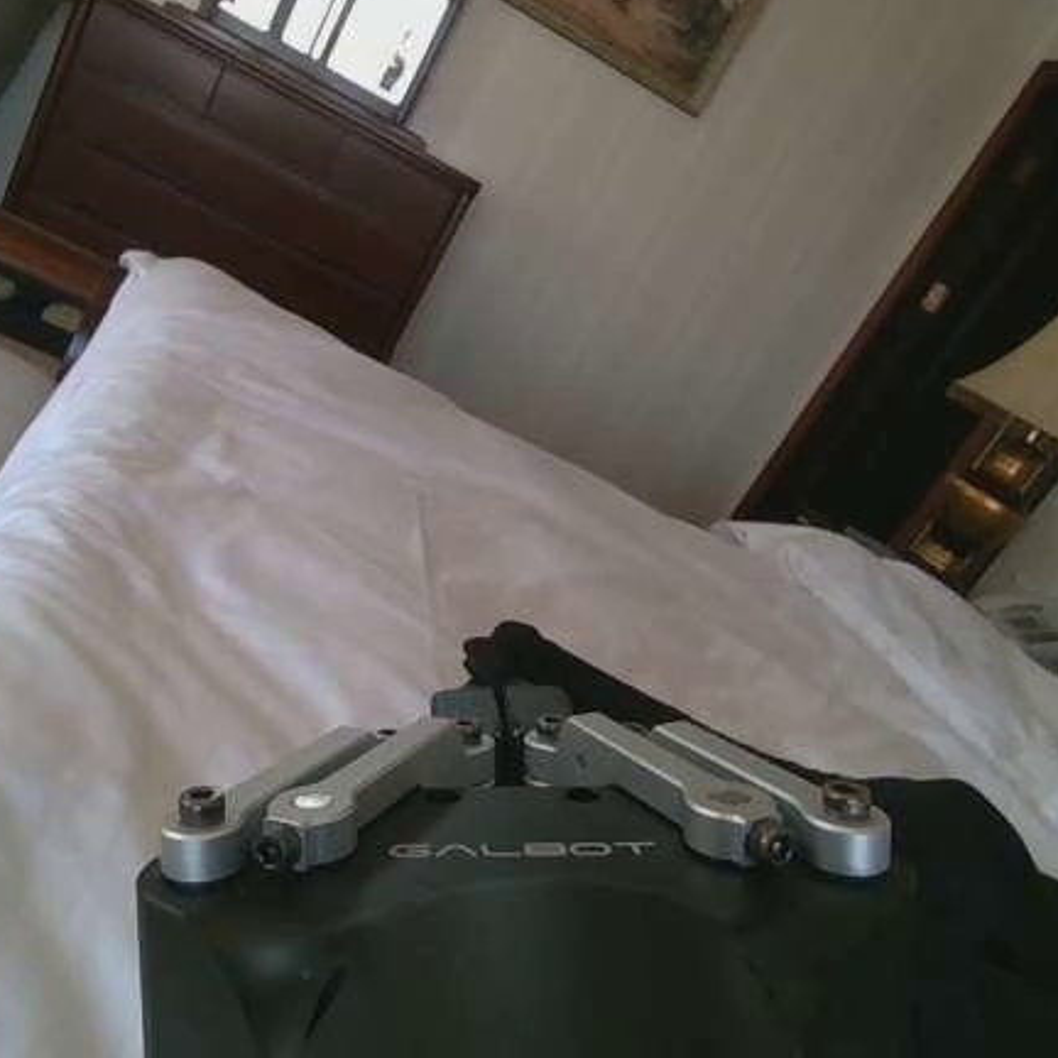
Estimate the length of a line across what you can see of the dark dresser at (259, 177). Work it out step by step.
True size ≈ 114.3 cm
Edge pixels: (44, 93), (443, 249)
Size in pixels = √((443 - 44)² + (249 - 93)²) = 428 px
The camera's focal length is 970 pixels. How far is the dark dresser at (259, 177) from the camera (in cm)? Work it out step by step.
Distance from the camera = focal length × true size / size in pixels = 970 × 114.3 / 428 = 259.0 cm
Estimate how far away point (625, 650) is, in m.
0.889
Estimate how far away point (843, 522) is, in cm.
354.9
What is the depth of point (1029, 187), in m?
3.206
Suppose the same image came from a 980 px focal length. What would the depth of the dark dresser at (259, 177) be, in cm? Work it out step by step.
Distance from the camera = focal length × true size / size in pixels = 980 × 114.3 / 428 = 261.7 cm
